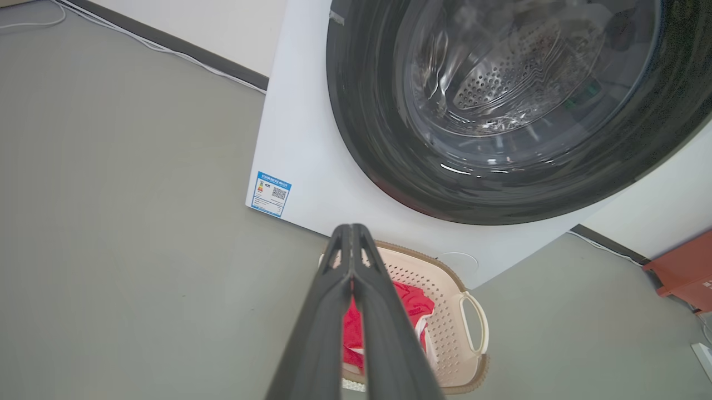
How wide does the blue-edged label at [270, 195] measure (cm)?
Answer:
6.9cm
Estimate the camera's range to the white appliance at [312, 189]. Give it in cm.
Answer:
54.1cm
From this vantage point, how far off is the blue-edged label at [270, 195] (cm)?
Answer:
56.9cm
